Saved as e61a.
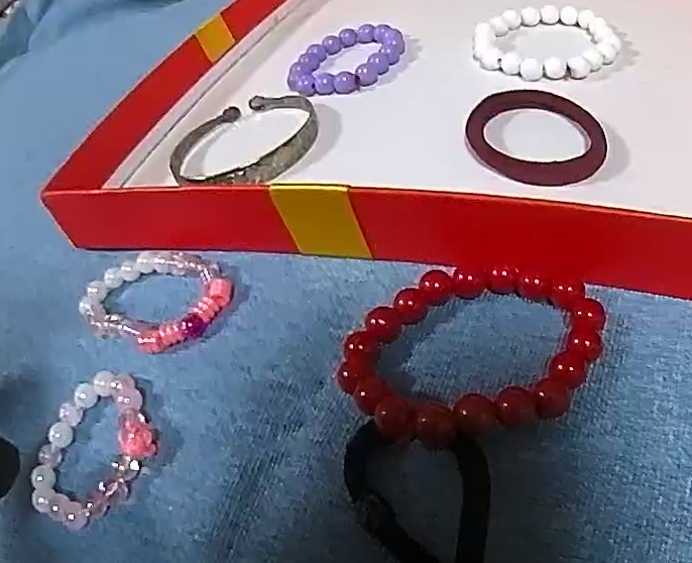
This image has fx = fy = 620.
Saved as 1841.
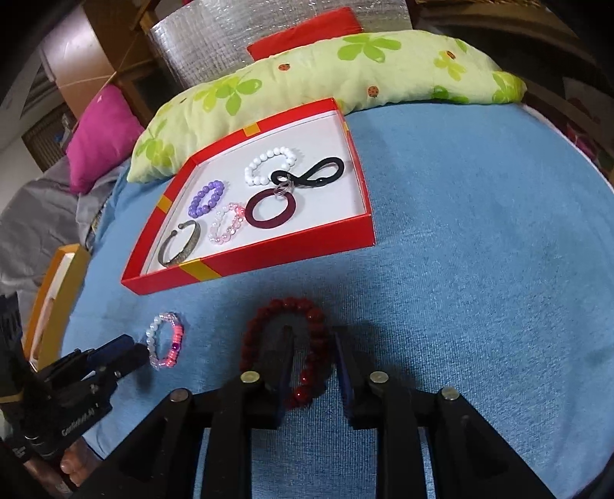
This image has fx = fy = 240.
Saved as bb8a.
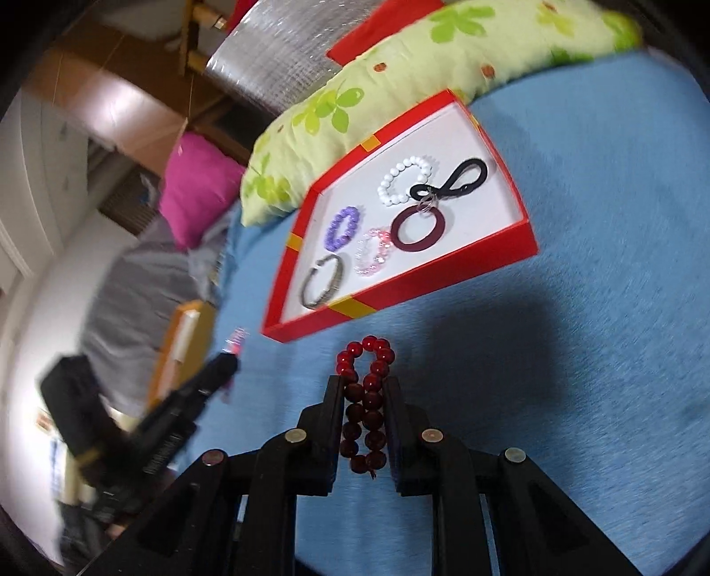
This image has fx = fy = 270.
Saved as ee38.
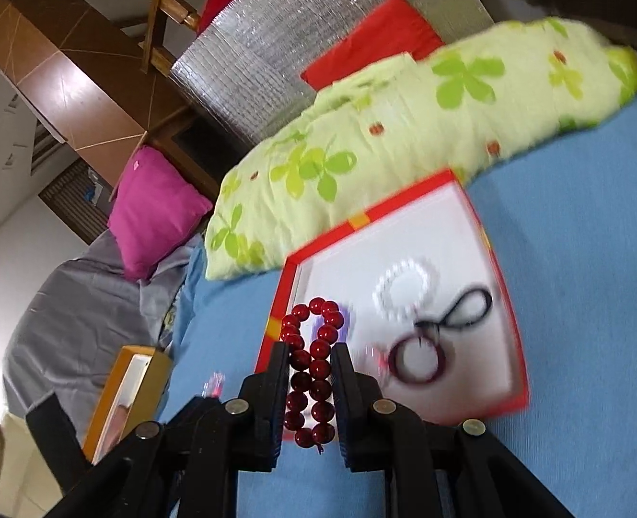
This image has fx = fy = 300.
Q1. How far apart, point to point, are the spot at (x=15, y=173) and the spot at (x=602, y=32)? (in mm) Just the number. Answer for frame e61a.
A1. 316

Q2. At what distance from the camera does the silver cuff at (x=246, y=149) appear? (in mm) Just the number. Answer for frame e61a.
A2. 251

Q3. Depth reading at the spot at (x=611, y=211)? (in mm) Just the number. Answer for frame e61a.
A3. 142

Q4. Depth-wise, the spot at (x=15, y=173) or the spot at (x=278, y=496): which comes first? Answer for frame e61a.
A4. spot at (x=278, y=496)

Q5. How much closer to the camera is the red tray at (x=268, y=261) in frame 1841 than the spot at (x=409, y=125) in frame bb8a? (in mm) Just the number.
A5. 125

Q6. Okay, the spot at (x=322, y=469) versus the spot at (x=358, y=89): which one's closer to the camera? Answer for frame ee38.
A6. spot at (x=322, y=469)

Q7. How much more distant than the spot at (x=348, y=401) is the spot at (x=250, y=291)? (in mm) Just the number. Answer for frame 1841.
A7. 98

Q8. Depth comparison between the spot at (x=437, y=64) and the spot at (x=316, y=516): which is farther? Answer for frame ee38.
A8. spot at (x=437, y=64)

